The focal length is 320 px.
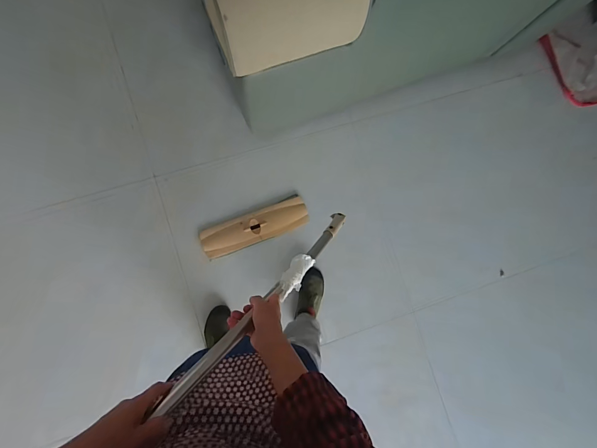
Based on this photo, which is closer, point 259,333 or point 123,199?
point 259,333

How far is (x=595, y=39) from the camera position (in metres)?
1.394

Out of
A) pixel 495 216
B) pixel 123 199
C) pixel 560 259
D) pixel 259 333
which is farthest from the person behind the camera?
pixel 560 259

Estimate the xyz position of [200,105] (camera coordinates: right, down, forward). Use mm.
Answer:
(-371, -448, 1214)

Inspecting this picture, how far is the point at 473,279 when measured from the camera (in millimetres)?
1297

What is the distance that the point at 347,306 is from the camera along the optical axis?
1.325m

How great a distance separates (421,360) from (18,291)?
1.557m

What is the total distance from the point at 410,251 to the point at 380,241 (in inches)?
5.01

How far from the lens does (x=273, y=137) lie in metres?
1.252

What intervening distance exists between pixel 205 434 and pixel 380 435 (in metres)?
0.969

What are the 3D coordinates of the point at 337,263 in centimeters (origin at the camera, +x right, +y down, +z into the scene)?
(16.0, 16.4, 133.1)

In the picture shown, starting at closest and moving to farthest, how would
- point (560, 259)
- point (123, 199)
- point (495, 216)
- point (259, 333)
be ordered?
point (259, 333) → point (123, 199) → point (495, 216) → point (560, 259)

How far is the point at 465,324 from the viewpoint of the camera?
136.1cm

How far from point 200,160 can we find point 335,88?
1.995ft

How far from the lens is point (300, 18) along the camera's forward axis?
63.8cm

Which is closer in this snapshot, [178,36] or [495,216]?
[178,36]

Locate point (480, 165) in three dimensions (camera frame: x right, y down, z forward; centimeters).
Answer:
(74.1, -23.8, 130.4)

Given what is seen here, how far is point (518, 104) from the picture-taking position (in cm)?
124.8

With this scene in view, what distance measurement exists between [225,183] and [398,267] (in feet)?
2.518

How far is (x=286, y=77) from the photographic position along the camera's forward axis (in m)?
1.203

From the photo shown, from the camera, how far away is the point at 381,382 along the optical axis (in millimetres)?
1268

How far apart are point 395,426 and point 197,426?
984mm

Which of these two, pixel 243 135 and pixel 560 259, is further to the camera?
pixel 560 259
